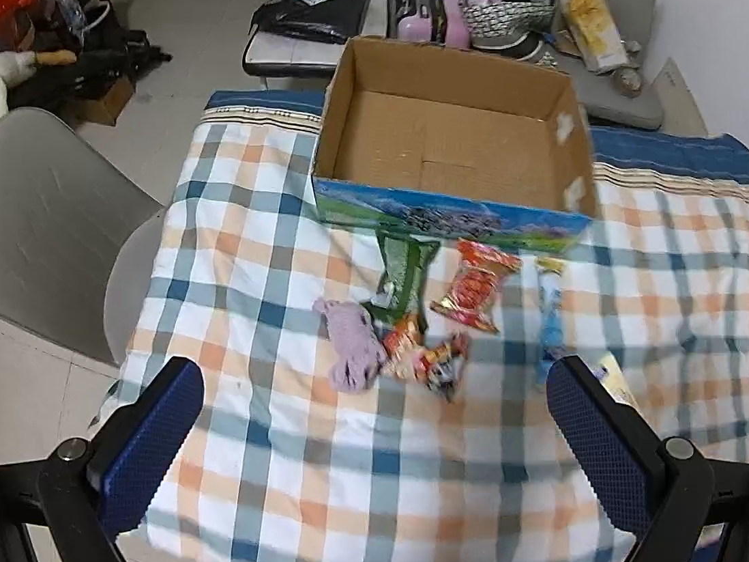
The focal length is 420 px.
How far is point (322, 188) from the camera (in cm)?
44.8
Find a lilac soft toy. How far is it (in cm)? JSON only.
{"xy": [360, 352], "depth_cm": 41.6}
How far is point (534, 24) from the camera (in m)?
1.133
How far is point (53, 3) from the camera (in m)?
1.317
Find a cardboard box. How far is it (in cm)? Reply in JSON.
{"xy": [443, 143], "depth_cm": 59.2}
